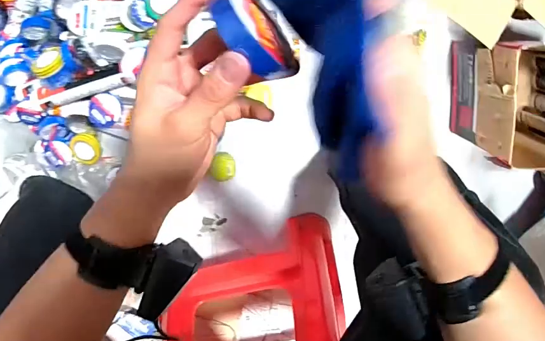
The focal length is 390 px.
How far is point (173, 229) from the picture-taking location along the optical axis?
89.7cm

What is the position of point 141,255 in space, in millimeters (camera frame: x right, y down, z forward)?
(-97, 64, 277)

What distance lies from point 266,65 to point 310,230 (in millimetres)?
681

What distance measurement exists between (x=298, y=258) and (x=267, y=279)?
8.8cm

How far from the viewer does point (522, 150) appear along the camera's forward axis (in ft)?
2.19

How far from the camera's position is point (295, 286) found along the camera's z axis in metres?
0.71

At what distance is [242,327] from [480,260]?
0.86m

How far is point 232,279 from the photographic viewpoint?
2.308 ft

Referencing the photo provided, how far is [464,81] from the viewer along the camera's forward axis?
76.5cm

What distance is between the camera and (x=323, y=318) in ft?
2.12

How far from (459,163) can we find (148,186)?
2.742 ft

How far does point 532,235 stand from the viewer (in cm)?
79.7

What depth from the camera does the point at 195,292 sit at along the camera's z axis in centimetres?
68.0

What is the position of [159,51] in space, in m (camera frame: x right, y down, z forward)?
(-0.071, -0.079, 0.242)

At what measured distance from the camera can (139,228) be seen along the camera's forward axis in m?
0.27

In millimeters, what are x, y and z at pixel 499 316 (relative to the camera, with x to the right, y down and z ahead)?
(168, 97, 233)
